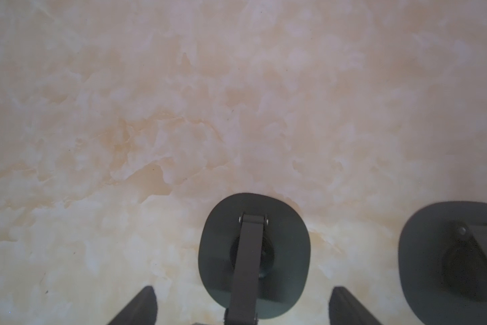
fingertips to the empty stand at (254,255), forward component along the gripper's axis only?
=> 1.7 inches.
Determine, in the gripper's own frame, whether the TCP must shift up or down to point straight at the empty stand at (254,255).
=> Down.
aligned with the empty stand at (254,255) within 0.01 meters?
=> No.
